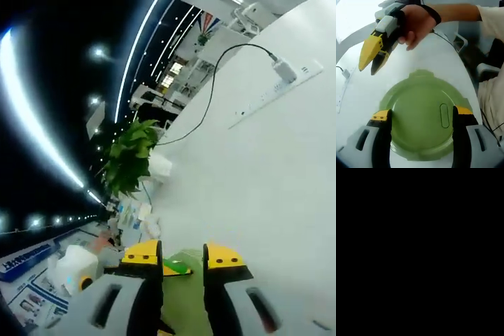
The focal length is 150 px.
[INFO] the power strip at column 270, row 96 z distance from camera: 9.5 inches
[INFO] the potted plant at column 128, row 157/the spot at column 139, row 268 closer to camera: the spot at column 139, row 268
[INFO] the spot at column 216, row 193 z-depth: 12.0 inches
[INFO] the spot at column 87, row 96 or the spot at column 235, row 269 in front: the spot at column 235, row 269
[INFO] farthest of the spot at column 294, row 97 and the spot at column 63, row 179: the spot at column 63, row 179
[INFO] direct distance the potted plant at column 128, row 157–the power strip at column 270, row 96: 20.5 inches
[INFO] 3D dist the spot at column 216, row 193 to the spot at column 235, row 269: 9.9 inches
